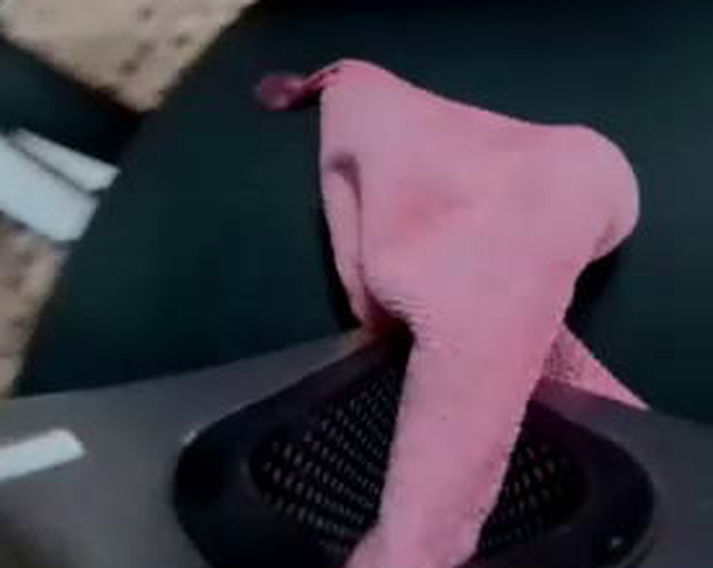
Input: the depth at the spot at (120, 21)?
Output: It's about 0.762 m away.
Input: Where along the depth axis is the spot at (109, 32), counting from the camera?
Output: 0.763 m, roughly.
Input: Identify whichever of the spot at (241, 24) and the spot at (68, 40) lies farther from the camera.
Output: the spot at (68, 40)
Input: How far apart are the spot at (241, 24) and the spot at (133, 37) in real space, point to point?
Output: Close to 0.780 m.
